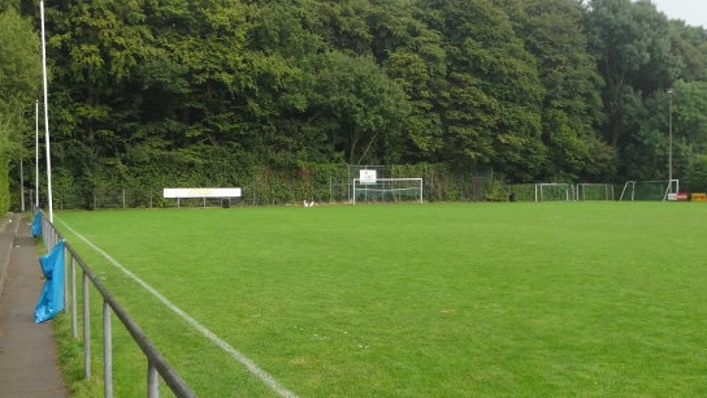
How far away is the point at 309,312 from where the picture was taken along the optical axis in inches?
345

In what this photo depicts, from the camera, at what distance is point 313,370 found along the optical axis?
610 cm

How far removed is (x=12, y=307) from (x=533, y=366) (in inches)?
267

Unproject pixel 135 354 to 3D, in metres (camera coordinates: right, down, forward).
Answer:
(-2.04, 1.46, 6.65)

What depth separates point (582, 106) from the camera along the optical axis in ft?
224

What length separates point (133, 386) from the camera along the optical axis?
18.2 feet

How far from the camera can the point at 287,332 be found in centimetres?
762

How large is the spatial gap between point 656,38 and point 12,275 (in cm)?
7068

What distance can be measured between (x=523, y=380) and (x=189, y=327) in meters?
3.80

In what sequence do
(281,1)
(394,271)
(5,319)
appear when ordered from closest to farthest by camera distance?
(5,319)
(394,271)
(281,1)

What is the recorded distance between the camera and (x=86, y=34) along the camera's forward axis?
47252 millimetres

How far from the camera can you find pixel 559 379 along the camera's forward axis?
5.87 meters

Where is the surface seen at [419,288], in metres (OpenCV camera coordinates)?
(0.97, 1.33, 10.85)

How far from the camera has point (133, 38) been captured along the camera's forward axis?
4815 cm

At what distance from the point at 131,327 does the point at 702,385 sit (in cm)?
457

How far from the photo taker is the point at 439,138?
62791 millimetres

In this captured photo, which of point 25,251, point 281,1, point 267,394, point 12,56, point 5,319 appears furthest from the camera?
point 281,1

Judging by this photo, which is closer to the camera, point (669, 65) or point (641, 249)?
point (641, 249)

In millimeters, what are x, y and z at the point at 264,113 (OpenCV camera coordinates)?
(-6678, -6344, 53838)

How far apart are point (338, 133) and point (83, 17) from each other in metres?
22.3

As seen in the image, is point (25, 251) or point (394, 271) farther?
point (25, 251)

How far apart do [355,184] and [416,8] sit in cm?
1830

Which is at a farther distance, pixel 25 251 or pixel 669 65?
pixel 669 65
